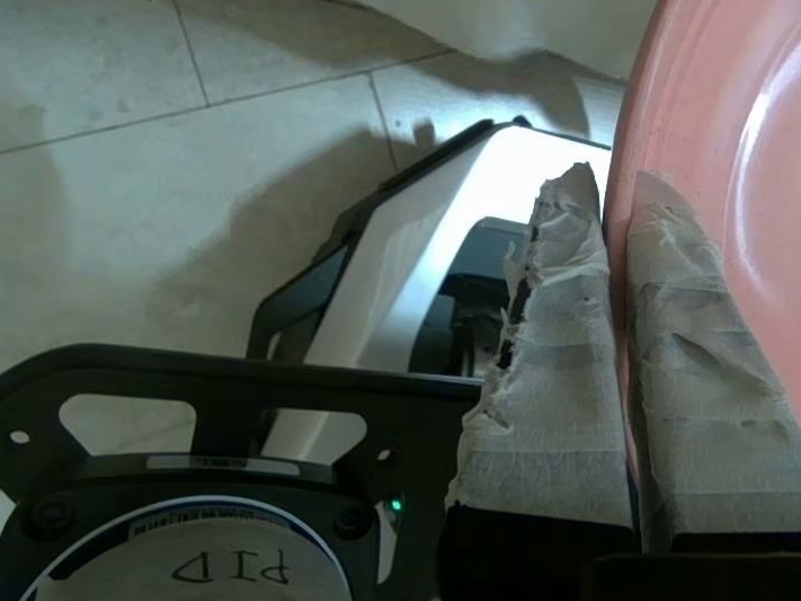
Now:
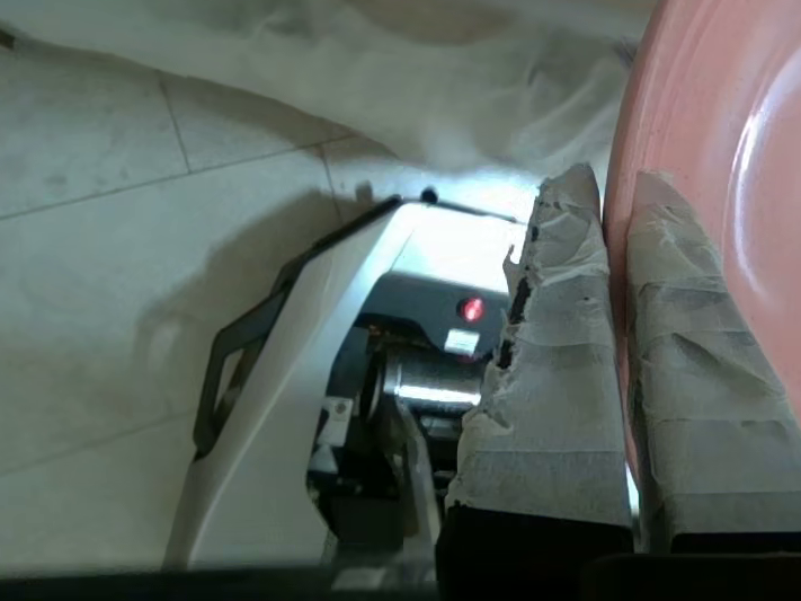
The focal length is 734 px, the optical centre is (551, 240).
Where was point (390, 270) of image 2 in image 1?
[485, 215]
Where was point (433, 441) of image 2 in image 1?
hidden
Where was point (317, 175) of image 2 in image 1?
[366, 110]
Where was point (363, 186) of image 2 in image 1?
[423, 125]
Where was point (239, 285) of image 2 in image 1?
[272, 250]
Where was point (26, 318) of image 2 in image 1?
out of view
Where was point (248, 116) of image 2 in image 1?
[280, 33]
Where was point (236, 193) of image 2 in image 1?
[266, 132]
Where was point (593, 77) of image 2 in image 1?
out of view
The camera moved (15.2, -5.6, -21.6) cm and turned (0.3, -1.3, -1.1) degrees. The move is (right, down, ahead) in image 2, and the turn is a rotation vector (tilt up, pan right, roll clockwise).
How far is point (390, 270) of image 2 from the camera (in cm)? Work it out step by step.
In image 1: (485, 215)
Lens distortion: small
Corrected for the turn = (485, 215) rotated by (-0.3, 1.3, 1.1) degrees = (502, 218)
Disparity in x = 502 - 390 = 112 px
Pixels from centre = 502 - 551 = -49 px
Depth = (focal length * move right - pixels from centre * move ahead) / disparity = (734 * 15.2 - (-49) * (-21.6)) / 112 = (11156.8 - 1058.4) / 112 = 10098.4 / 112 = 90.2 cm
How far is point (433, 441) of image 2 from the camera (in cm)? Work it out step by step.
In image 1: hidden, so can't triangulate
Depth by eye ≈ 92.2 cm
